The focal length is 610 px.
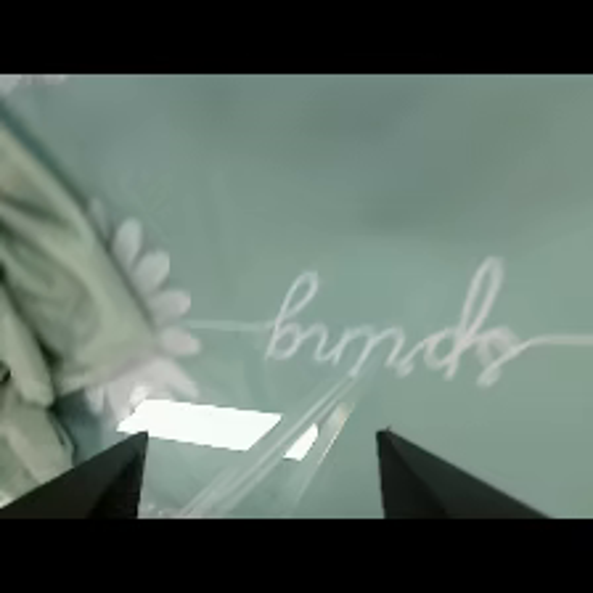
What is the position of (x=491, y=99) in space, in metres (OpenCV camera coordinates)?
(0.073, -0.072, 0.191)

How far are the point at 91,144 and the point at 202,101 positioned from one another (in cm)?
6.6

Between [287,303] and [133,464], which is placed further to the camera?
[287,303]

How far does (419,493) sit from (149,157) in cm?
18.3

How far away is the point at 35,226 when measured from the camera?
288mm

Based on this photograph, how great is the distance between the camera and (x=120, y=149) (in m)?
0.27

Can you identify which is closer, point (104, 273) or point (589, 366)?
point (589, 366)

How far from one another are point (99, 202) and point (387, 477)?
19.1 cm

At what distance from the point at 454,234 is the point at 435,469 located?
0.299ft

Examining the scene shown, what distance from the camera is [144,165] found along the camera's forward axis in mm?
270

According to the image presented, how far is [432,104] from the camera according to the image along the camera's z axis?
0.20 m

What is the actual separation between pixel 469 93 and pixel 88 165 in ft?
0.57

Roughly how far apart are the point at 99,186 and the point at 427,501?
209 mm

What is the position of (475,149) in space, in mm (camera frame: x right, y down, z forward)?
(71, -59, 200)

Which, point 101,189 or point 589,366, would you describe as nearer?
point 589,366

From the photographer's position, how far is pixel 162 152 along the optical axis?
0.859ft

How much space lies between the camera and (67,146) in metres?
0.29

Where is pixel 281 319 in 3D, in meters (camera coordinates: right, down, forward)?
(0.011, -0.005, 0.265)

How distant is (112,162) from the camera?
0.911 ft

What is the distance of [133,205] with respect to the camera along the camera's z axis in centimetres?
28.2

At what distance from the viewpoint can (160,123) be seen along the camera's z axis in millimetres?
257
